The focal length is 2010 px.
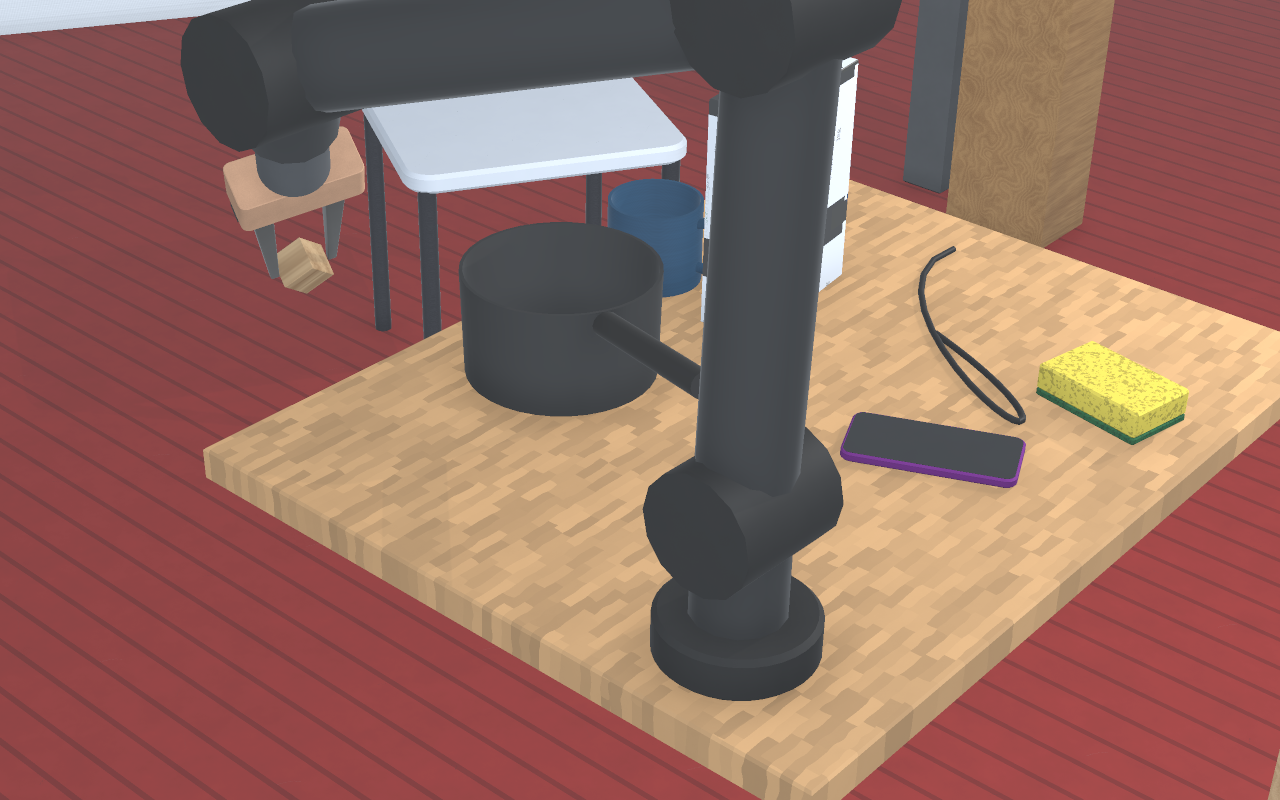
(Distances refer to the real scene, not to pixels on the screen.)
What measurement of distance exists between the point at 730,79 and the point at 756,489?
0.28m

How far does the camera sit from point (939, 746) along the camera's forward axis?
256.0 centimetres

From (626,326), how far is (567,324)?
0.06 m

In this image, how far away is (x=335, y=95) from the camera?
1270mm

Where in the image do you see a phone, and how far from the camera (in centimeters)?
(933, 449), 159.7 centimeters

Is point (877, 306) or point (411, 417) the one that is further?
point (877, 306)

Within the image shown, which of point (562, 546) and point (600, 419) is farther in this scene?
point (600, 419)

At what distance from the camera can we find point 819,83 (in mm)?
1135

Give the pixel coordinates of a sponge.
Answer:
(1112,392)

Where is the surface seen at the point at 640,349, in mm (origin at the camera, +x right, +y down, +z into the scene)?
(0, -38, 1531)

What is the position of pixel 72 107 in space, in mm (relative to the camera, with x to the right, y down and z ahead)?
(-1206, -621, 4271)

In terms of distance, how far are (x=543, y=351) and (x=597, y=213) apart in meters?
1.89

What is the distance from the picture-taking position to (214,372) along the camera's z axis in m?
3.33

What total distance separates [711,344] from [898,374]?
0.51 m

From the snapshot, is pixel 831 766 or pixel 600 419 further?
pixel 600 419

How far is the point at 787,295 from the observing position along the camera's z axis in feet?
3.95

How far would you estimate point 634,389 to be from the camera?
1.66 metres

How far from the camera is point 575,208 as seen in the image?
389.3 cm

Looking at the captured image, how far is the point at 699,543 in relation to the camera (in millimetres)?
1293
